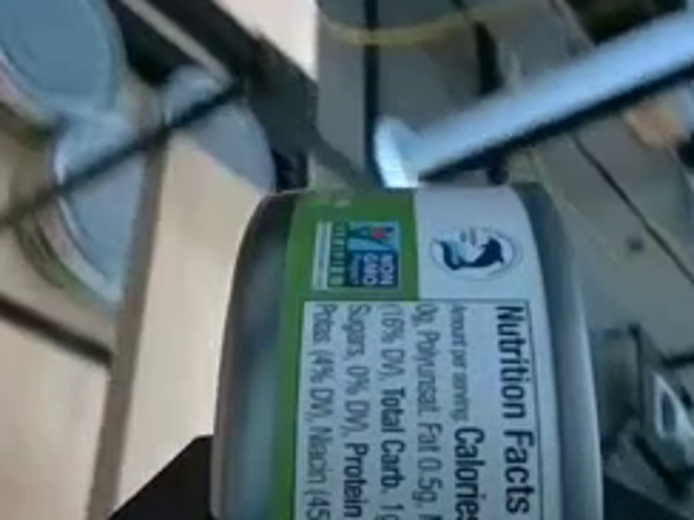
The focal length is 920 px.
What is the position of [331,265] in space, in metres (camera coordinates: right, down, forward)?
(-0.002, 0.001, 0.093)

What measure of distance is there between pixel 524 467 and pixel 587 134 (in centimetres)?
415.1

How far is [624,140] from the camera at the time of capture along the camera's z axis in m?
4.540

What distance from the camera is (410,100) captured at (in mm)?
2853

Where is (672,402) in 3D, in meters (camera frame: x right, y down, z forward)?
(1.244, 0.550, 3.567)

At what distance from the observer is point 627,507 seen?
0.279ft

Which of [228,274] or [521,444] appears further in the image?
[228,274]

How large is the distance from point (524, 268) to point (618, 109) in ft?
7.859

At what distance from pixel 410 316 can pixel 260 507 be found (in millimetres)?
23

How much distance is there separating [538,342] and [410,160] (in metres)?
2.585

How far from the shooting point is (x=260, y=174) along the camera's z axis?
524mm

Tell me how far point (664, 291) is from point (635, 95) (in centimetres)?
222.5

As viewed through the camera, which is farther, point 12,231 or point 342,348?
point 12,231

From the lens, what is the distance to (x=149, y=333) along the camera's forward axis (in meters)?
0.254

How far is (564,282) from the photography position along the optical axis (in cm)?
9.3

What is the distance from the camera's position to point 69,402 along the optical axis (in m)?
0.403

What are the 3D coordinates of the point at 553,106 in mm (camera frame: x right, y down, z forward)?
(517, -383, 2384)

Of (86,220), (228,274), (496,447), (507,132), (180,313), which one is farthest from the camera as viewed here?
(507,132)

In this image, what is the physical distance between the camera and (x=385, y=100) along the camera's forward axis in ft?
8.934

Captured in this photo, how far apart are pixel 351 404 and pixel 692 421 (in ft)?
13.112

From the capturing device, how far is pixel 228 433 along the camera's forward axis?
3.29 inches

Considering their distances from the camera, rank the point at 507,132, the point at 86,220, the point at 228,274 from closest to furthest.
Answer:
the point at 228,274 → the point at 86,220 → the point at 507,132

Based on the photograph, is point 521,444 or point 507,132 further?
point 507,132
